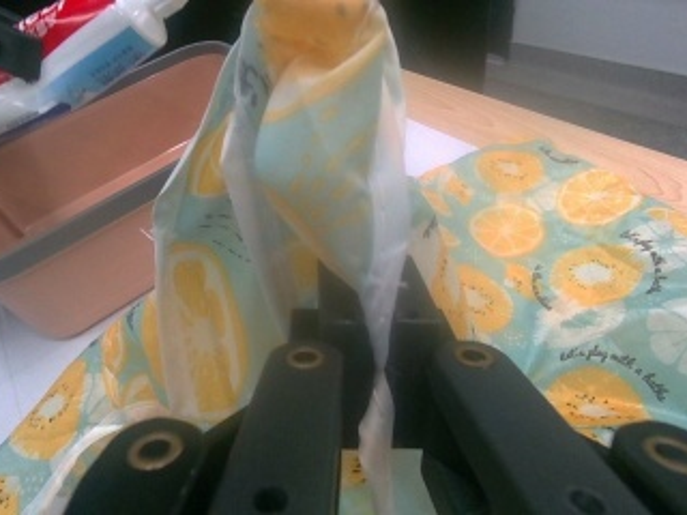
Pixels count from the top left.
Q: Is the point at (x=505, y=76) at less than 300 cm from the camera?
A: yes
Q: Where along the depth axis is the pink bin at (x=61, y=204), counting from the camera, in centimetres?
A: I'd estimate 43.3 cm.
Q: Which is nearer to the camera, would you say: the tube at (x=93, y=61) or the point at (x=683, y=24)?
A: Closer: the tube at (x=93, y=61)
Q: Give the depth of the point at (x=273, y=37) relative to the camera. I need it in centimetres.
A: 8.7 cm.
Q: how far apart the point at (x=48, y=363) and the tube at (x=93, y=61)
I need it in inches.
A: Somewhere around 8.1 in.
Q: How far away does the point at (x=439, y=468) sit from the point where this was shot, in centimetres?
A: About 7.2 cm from the camera.
